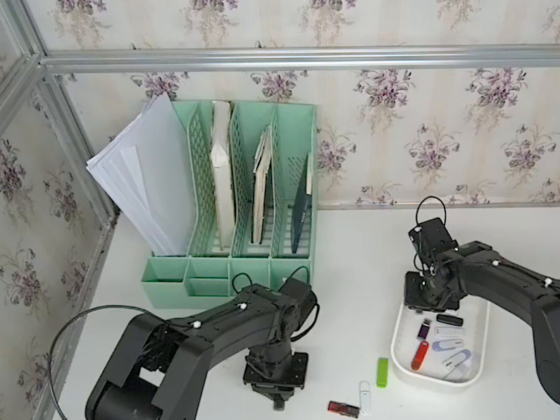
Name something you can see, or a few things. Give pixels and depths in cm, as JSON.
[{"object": "red usb stick", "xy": [417, 361], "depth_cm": 96.2}, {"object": "lilac white usb drive", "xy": [464, 356], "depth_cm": 97.1}, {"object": "red swivel usb drive", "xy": [349, 410], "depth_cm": 90.5}, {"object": "brown edge book", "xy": [261, 175], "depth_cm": 100.0}, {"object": "white paper stack", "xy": [150, 168], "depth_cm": 96.2}, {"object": "green desk file organizer", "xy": [251, 178], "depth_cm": 101.3}]
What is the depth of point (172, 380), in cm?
50.7
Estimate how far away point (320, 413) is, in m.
0.908
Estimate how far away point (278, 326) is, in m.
0.700
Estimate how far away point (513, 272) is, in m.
0.686
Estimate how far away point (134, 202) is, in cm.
96.5
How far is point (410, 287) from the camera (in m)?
0.951
